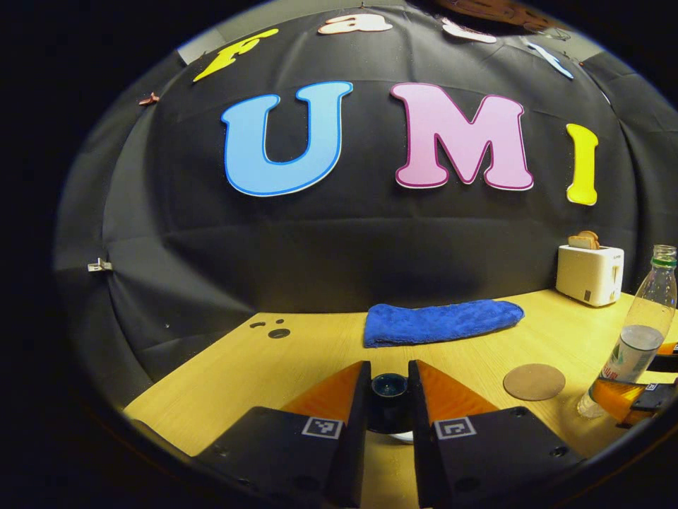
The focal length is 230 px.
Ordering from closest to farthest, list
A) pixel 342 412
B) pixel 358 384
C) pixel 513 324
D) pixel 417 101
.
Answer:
pixel 342 412 < pixel 358 384 < pixel 513 324 < pixel 417 101

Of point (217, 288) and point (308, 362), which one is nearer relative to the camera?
point (308, 362)

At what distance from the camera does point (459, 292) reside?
1.699 ft

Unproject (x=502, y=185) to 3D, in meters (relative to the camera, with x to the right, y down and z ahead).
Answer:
(0.358, -0.185, 0.398)

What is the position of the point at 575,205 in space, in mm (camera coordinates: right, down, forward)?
(638, -169, 355)

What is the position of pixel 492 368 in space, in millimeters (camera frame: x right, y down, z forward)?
(221, 201, 247)

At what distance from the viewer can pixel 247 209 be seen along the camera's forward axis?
0.509 m

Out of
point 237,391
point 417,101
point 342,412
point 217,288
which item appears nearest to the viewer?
point 342,412

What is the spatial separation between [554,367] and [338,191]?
0.547 meters

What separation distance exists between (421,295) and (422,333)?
15.7cm

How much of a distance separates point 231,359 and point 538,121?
3.154ft

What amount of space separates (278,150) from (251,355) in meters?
0.485

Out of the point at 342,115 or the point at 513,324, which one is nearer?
the point at 513,324

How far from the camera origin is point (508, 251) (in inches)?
17.87

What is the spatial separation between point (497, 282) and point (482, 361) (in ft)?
1.010

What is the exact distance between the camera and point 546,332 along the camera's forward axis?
280mm

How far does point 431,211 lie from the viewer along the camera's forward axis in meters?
0.459

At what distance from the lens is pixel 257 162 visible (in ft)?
1.484

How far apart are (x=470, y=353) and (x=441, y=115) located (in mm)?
552

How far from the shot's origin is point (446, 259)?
492 millimetres

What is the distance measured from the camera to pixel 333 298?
0.589m

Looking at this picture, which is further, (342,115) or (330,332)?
(330,332)

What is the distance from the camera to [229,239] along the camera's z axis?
0.549 metres
